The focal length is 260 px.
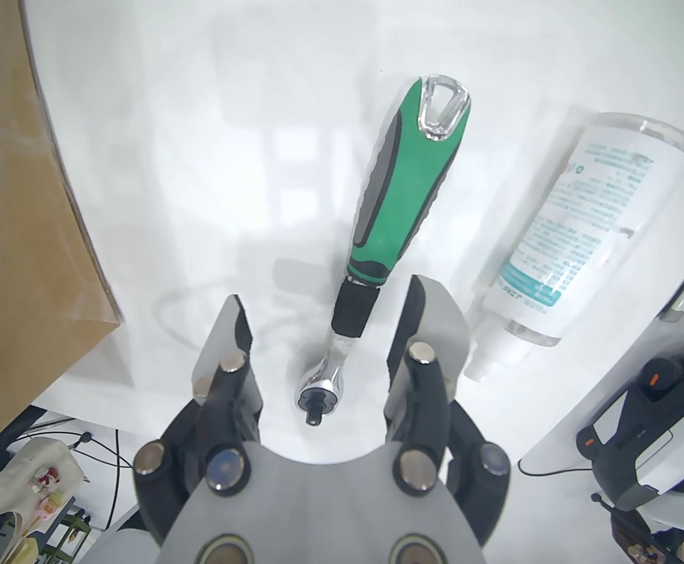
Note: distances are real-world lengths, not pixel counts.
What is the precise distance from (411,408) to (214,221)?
131 millimetres

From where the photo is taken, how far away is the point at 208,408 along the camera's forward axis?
71 mm

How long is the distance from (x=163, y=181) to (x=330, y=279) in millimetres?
104

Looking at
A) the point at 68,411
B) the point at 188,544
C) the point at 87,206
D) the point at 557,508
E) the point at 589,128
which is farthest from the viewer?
the point at 557,508

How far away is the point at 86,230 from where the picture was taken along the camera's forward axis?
14.8cm

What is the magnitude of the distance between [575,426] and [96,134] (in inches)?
71.97

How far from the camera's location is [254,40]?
9.7 centimetres

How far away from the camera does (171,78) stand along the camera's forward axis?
0.346 feet

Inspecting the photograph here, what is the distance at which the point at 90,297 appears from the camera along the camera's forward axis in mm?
154

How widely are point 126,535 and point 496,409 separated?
0.605m

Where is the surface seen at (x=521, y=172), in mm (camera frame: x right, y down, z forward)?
(87, -52, 115)

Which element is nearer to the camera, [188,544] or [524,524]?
[188,544]

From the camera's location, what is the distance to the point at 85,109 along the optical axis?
0.112 meters

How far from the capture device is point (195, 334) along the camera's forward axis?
0.599 ft

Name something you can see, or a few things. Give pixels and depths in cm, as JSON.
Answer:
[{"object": "white label", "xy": [577, 224], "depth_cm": 9.5}, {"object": "green-handled ratchet wrench", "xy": [405, 187], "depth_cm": 10.4}]

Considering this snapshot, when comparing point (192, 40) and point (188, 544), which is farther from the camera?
point (192, 40)

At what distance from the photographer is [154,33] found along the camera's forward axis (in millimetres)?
97

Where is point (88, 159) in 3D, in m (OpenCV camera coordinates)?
(-0.133, -0.066, 0.125)
